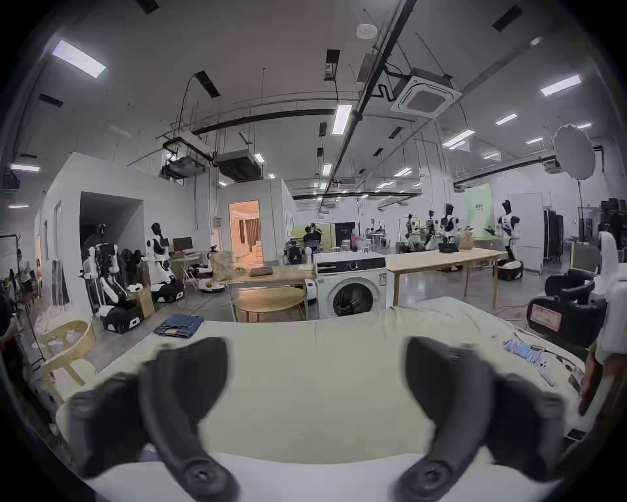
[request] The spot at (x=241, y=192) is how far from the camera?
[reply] 592.2 centimeters
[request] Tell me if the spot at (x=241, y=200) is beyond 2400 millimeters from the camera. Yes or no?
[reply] Yes
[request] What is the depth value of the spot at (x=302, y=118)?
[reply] 538.0 centimeters
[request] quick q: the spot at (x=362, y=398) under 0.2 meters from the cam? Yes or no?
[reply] No
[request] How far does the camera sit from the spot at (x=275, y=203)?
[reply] 609.8 centimeters
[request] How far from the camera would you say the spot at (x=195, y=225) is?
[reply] 521.9 centimeters
